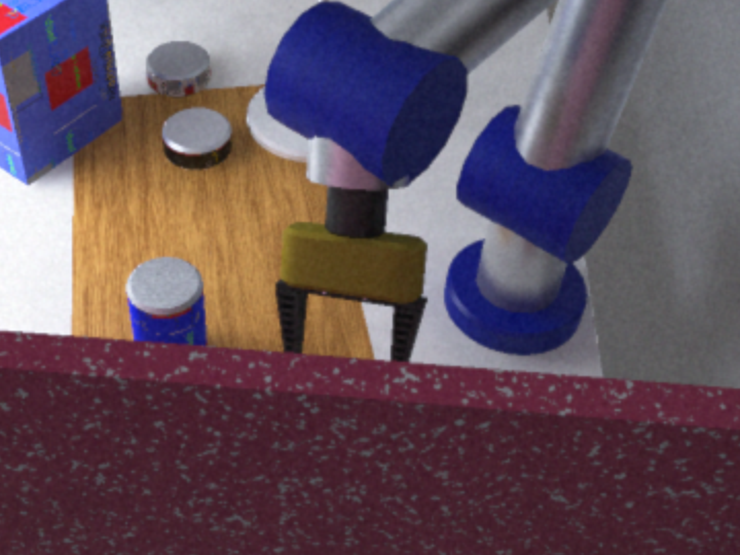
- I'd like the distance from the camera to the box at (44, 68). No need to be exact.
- 45 inches
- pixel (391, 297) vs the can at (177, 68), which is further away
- The can at (177, 68)
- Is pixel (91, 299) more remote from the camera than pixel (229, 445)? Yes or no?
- Yes
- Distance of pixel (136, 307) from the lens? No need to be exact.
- 38 inches
